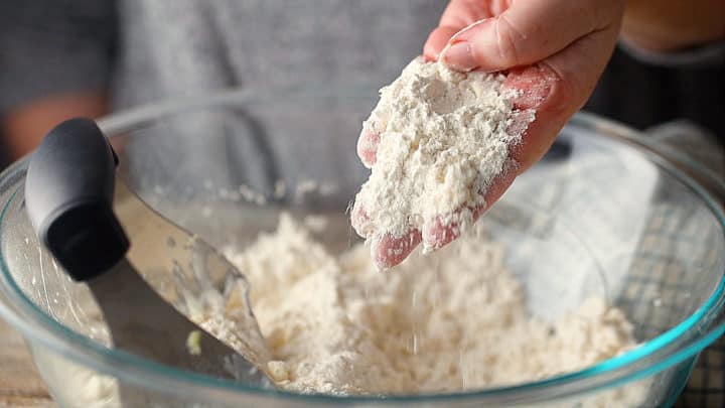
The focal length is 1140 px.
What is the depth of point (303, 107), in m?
0.672
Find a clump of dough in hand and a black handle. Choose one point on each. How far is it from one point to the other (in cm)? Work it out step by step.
Clump of dough in hand: at (431, 154), depth ≈ 47.7 cm
Black handle: at (76, 198), depth ≈ 45.1 cm
Difference across the image ≈ 14.3 cm
Depth difference = 47.7 - 45.1 = 2.6 cm
Total distance = √(difference across the image² + depth difference²) = √(14.3² + 2.6²) = 14.5 cm
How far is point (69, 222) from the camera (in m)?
0.449
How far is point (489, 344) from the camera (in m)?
0.583
